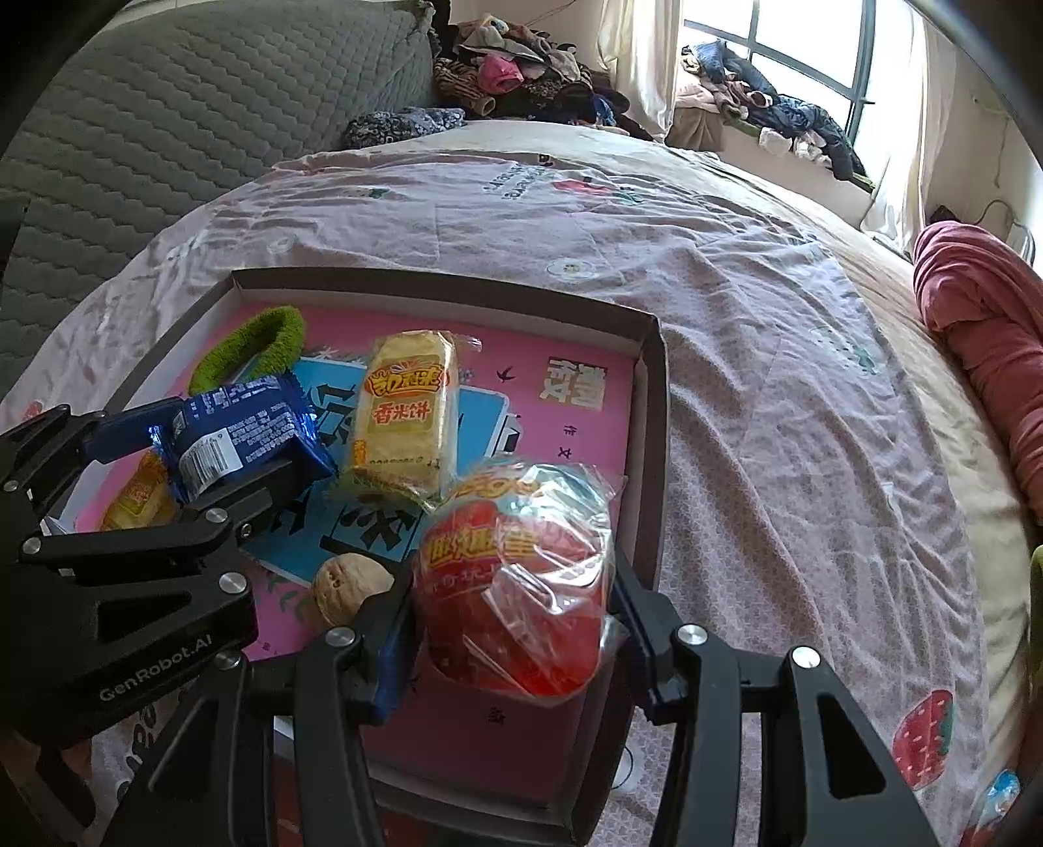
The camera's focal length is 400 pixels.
- As seen in the frame, should the red-orange snack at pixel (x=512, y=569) be carried up or down to reach the blue snack packet?
- Up
- Does the blue snack packet appear to the left or to the right of the red-orange snack in the frame?
- Left
- Is the red-orange snack less wide than 2.1 centimeters? Reply YES or NO.
- NO
- Using the red-orange snack as the baseline, is the blue snack packet farther from the camera or closer to it?
- Farther
